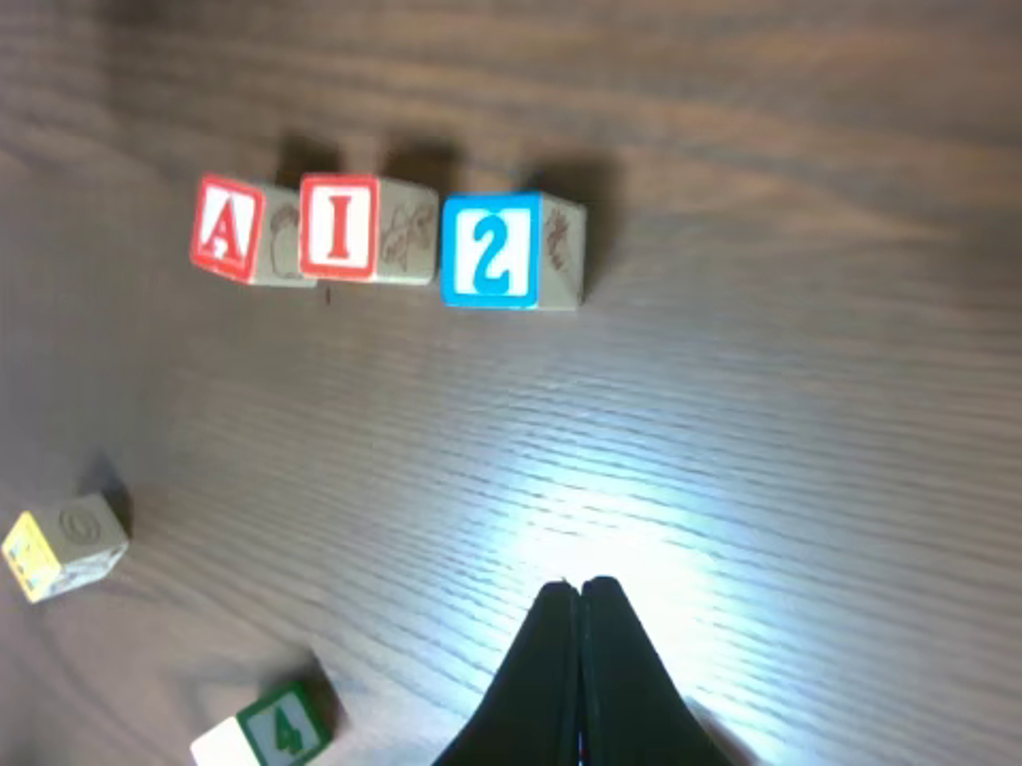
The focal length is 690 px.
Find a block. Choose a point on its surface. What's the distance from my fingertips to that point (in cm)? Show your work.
Where the fingertips would meet: at (569, 633), depth ≈ 9.5 cm
Block: at (514, 241), depth ≈ 18.1 cm
Forward = object depth - fingertip depth = 18.1 - 9.5 = 8.6 cm
Right of the fingertips ≈ -1.5 cm
Down from the fingertips ≈ -7.1 cm
Distance = √(forward² + right² + down²) = √(8.6² + (-1.5)² + (-7.1)²) = 11.3 cm
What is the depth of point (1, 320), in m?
0.330
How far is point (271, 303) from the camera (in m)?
0.259
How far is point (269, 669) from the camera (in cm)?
27.8
